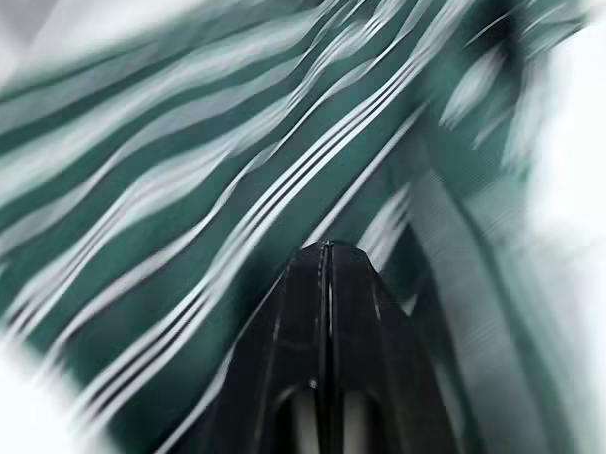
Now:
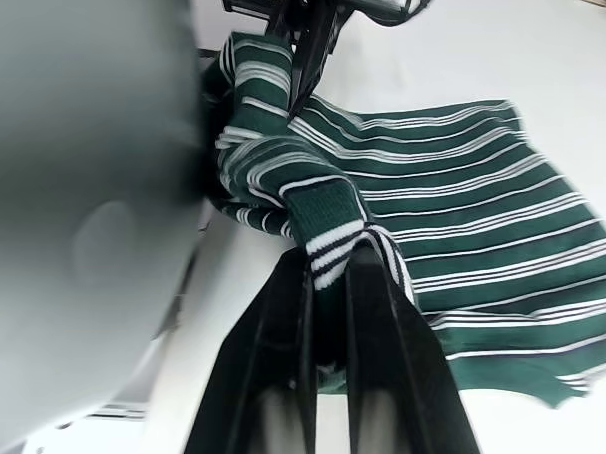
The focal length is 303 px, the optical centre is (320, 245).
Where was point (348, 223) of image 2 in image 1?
moved
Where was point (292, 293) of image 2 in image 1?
on the gripper
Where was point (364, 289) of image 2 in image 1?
on the gripper
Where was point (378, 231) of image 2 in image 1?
moved
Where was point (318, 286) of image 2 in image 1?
moved
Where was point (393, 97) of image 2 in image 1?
out of view
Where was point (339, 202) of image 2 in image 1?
moved
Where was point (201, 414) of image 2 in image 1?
on the gripper
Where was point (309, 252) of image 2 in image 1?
moved
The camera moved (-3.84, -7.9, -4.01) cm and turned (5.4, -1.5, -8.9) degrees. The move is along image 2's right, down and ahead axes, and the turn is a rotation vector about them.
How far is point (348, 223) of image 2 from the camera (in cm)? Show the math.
In image 1: it moved, so can't triangulate
Estimated depth ≈ 7.5 cm
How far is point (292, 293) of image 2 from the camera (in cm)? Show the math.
In image 1: it moves with the camera, so can't triangulate
Estimated depth ≈ 6.5 cm
